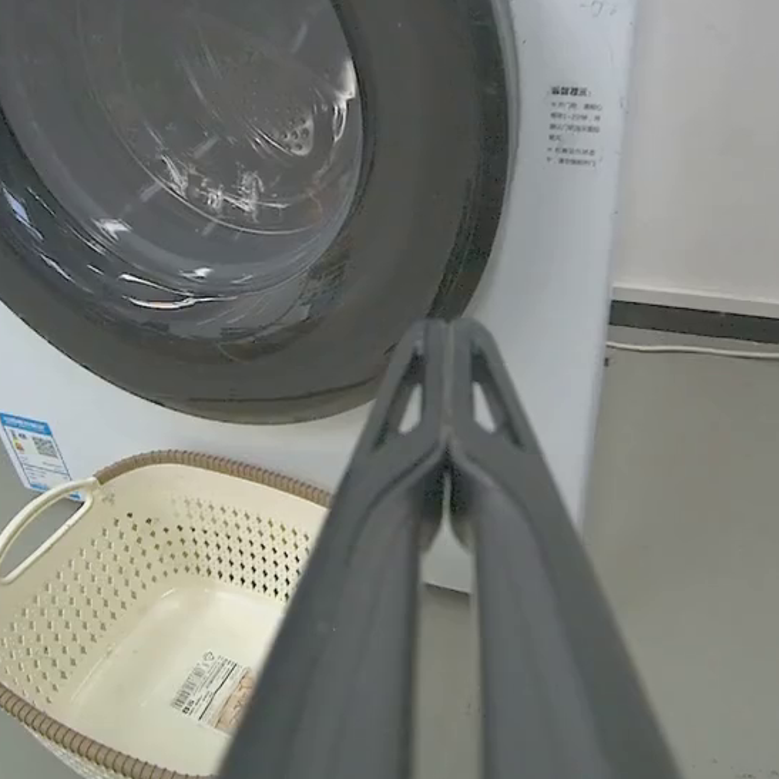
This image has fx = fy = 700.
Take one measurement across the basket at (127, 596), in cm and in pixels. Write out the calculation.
Real size ≈ 26.2 cm
Endpoints: (60, 756), (188, 453)
Size in the image = √((188 − 60)² + (756 − 453)²) = 329 px
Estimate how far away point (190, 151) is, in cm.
53.7
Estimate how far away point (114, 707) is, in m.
0.593
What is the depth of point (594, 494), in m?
0.800
